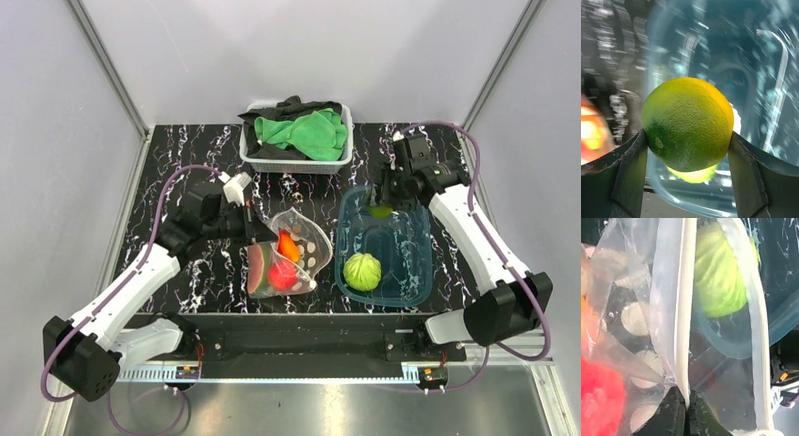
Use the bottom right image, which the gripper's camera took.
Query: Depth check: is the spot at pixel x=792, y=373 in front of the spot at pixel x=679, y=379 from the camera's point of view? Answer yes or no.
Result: no
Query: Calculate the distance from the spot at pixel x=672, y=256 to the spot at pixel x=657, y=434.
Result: 7.1 centimetres
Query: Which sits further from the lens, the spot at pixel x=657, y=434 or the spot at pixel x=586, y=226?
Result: the spot at pixel x=586, y=226
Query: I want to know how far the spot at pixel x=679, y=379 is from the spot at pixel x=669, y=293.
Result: 3.2 centimetres
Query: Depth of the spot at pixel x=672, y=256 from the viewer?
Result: 13.8 centimetres
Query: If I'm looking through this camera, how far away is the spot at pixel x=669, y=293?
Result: 13.8 centimetres
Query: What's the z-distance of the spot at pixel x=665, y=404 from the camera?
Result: 11.9 centimetres
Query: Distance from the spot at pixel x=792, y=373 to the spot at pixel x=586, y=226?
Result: 38.3 centimetres
